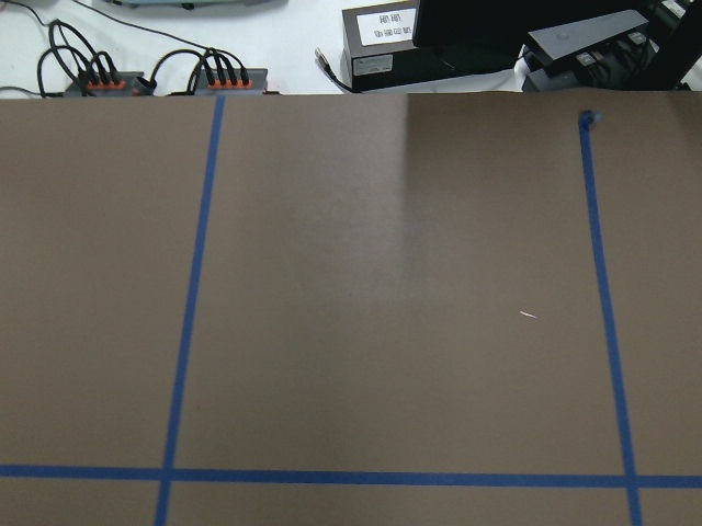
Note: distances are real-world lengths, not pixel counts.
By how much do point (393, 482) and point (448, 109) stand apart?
0.384 metres

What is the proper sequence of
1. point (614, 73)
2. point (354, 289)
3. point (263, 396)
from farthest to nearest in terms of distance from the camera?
point (614, 73), point (354, 289), point (263, 396)

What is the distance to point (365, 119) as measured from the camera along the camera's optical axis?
0.556 m

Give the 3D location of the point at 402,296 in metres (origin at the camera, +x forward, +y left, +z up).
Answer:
(0.490, -0.048, -0.034)

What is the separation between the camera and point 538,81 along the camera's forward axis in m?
0.647

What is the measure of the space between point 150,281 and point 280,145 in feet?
0.642

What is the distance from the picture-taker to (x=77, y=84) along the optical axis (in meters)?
0.678

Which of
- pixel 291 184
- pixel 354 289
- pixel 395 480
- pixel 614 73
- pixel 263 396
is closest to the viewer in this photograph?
pixel 395 480

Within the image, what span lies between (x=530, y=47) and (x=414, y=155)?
253 millimetres

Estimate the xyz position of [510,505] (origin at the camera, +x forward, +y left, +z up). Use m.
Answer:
(0.425, -0.133, -0.205)

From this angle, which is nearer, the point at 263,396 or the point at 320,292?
the point at 263,396

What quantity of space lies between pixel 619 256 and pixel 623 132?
0.471 feet

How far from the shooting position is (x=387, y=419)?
452mm

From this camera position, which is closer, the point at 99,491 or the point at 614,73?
the point at 99,491

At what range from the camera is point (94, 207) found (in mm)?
533

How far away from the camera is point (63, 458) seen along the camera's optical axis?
45.1 centimetres

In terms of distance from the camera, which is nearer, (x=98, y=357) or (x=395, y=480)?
(x=395, y=480)

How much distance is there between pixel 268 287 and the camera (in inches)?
19.59

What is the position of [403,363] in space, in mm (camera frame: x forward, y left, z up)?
(468, -47, -94)

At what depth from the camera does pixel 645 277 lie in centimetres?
48.5

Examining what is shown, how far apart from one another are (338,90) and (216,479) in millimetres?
502

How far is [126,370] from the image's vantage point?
0.475 metres

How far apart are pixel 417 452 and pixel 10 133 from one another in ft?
1.819
